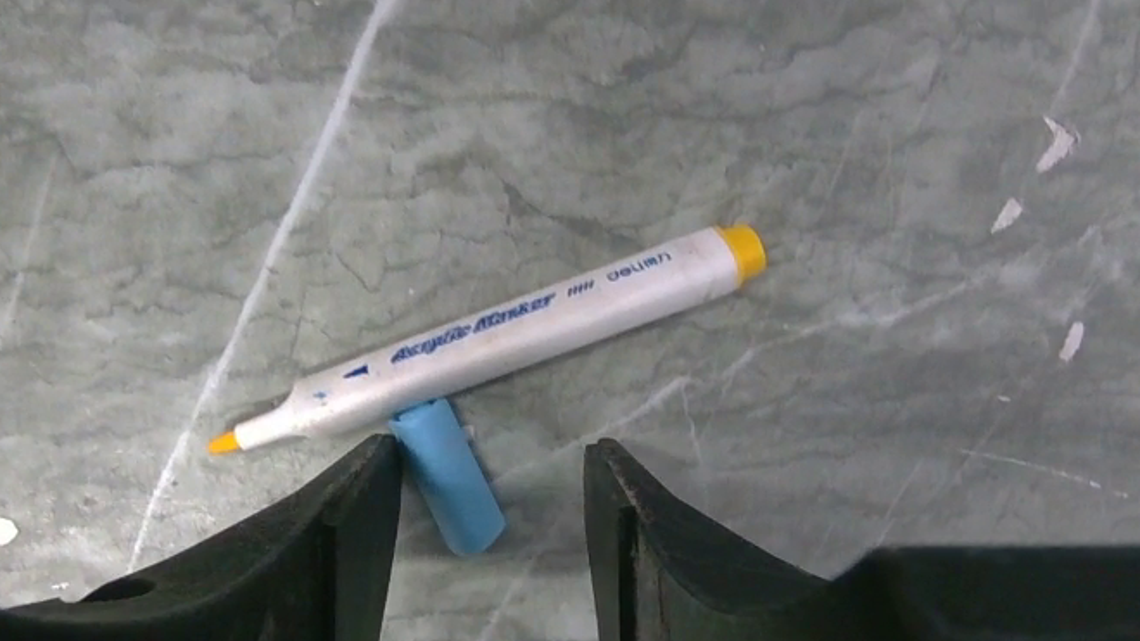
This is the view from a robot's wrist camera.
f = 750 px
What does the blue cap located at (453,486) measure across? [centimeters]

roughly 1.3 cm

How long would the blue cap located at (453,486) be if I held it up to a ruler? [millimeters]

roughly 33 mm

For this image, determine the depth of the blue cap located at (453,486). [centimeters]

roughly 15.0 cm

